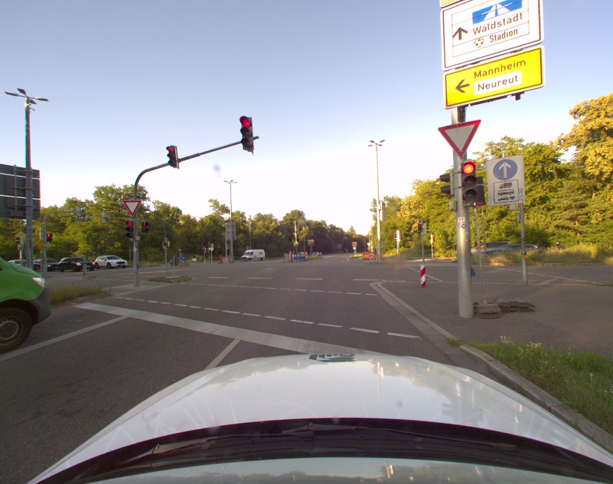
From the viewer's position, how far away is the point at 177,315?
7011mm

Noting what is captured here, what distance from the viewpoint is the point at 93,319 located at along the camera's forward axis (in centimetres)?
692

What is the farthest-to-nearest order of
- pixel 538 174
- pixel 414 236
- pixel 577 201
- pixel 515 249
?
pixel 414 236, pixel 538 174, pixel 577 201, pixel 515 249

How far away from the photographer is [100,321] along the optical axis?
6.64 meters

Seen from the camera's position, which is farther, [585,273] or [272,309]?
[585,273]

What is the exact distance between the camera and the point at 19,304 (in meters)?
5.25

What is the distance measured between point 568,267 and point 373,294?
12646mm

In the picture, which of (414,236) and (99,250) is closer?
(414,236)

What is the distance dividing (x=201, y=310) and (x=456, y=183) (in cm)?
676

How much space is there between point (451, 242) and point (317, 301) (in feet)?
133

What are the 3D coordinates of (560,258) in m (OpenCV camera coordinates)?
(14.78, 0.93, 15.14)

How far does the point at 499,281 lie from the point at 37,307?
1322 cm

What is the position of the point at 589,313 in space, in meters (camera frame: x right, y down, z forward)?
(5.65, 1.41, 5.13)

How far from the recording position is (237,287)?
12033 mm

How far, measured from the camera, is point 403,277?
13.0m

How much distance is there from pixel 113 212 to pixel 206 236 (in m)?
26.0

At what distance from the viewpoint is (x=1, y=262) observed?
4.78 meters

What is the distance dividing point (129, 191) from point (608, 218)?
90262 mm

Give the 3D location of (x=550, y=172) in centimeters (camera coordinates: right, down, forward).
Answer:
(3532, -989, 3813)

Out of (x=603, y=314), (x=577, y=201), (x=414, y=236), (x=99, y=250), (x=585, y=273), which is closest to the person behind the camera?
(x=603, y=314)

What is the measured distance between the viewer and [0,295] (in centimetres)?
467

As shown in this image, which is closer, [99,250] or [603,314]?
[603,314]

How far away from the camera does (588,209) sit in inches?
1214
